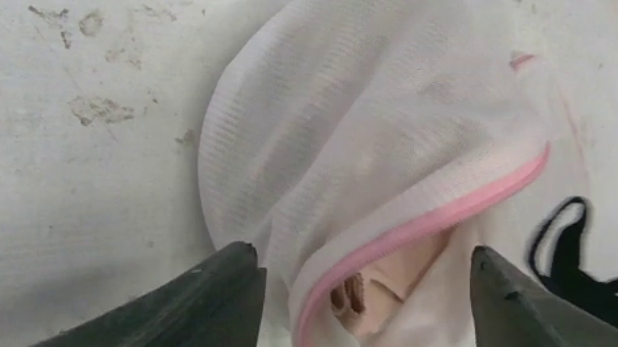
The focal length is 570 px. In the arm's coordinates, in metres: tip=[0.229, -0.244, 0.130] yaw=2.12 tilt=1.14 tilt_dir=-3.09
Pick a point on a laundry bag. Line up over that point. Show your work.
Laundry bag: pixel (379, 130)
Where the gripper would land: (165, 238)
Offset right in the picture ≈ 0.021 m
Offset up in the picture ≈ 0.035 m
Picture right, in the arm's axes = (cos(yaw), sin(yaw)) = (cos(2.12), sin(2.12)) = (-0.522, 0.853)
Picture up, in the arm's axes = (-sin(yaw), cos(yaw)) = (-0.853, -0.522)
Move = offset right × picture right + offset up × picture up = 0.021 × (-0.522, 0.853) + 0.035 × (-0.853, -0.522) = (-0.041, 0.000) m
New position = tip + move = (0.229, -0.244) + (-0.041, 0.000) = (0.188, -0.244) m
Distance to move = √((-0.041)² + 0.000²) = 0.041 m
Lined up to begin with (within 0.02 m)? 0.041 ≥ 0.02, so no
